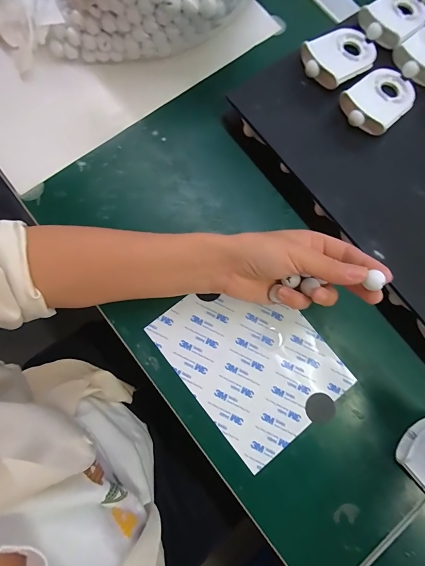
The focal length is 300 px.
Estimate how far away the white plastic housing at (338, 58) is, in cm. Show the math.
Edges: (304, 71), (374, 45)
Actual size ≈ 8.2 cm
Size in the image = √((374 − 304)² + (71 − 45)²) = 75 px
Distance from the camera = focal length × actual size / size in the image = 300 × 8.2 / 75 = 32.8 cm
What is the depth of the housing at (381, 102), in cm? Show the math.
Edges: (349, 123), (401, 76)
Actual size ≈ 7.5 cm
Size in the image = √((401 − 349)² + (123 − 76)²) = 70 px
Distance from the camera = focal length × actual size / size in the image = 300 × 7.5 / 70 = 32.1 cm
